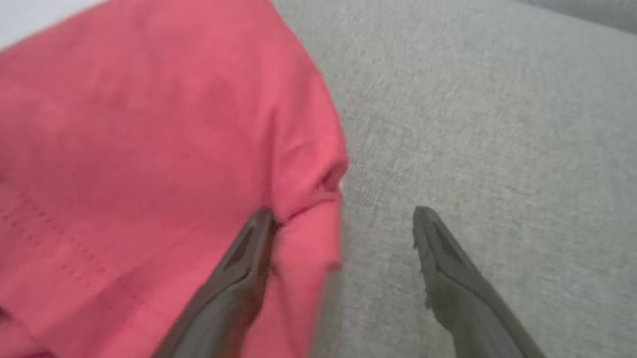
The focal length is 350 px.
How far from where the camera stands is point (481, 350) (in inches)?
2.39

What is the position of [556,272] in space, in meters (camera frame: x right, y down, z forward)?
(0.075, 0.029, 0.103)

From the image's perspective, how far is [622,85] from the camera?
0.519ft

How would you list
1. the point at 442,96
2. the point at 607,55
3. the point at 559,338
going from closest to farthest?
the point at 559,338 < the point at 442,96 < the point at 607,55

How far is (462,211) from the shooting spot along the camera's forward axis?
4.59 inches

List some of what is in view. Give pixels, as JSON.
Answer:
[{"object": "garment", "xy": [96, 129]}]

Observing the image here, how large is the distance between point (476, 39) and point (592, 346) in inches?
5.91

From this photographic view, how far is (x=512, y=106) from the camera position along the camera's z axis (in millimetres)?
148

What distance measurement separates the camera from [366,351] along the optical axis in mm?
93

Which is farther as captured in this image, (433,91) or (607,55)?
(607,55)

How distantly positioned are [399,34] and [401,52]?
0.053 ft

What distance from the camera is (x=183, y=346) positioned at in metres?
0.06

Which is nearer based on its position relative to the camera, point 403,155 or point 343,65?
point 403,155

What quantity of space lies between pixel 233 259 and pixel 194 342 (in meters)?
0.02

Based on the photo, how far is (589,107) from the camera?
14.8 cm

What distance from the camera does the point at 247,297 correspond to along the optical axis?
0.08m

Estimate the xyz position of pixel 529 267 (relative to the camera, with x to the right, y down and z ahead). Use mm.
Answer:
(66, 28, 104)

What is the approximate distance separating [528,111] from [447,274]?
106mm
